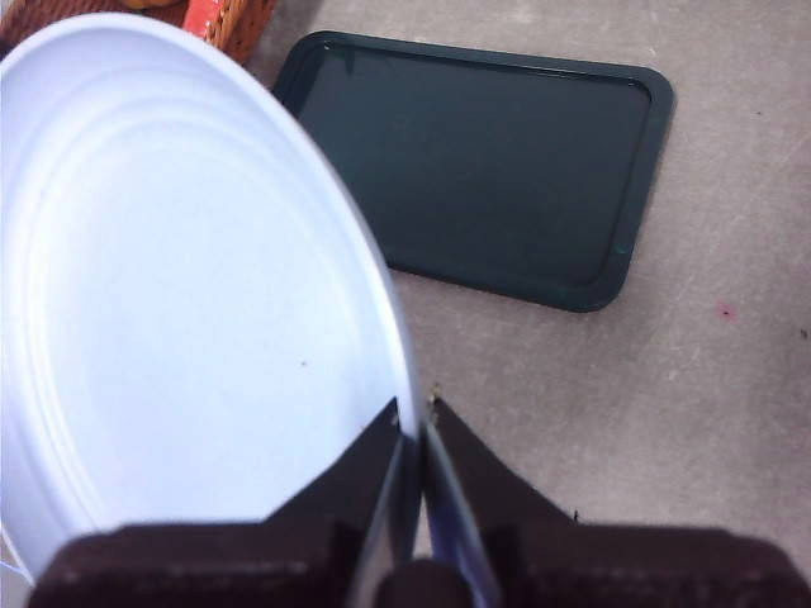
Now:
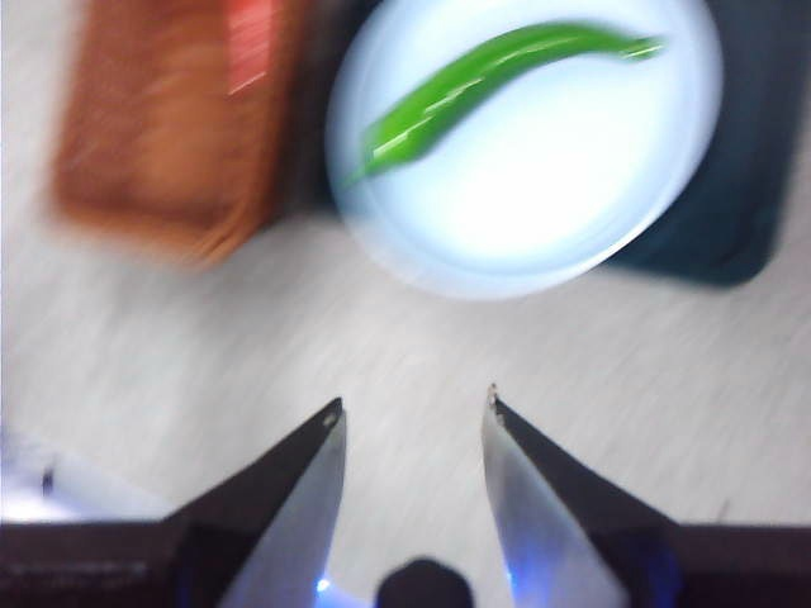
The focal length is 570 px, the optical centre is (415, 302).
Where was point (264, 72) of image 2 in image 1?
hidden
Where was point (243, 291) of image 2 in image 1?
hidden
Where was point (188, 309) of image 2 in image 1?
hidden
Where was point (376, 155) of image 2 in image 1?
hidden
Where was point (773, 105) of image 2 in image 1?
[634, 171]
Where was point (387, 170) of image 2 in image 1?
hidden
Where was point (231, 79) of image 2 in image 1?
hidden
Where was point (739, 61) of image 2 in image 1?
[610, 137]
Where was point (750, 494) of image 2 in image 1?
[609, 490]
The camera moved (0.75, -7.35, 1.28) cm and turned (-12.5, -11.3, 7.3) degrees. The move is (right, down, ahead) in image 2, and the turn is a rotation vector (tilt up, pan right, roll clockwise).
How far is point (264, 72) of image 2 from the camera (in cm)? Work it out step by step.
Match in image 1: hidden, so can't triangulate
Depth by eye ≈ 33.4 cm
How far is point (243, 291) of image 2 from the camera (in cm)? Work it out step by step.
Match in image 1: hidden, so can't triangulate
Depth by eye ≈ 40.4 cm
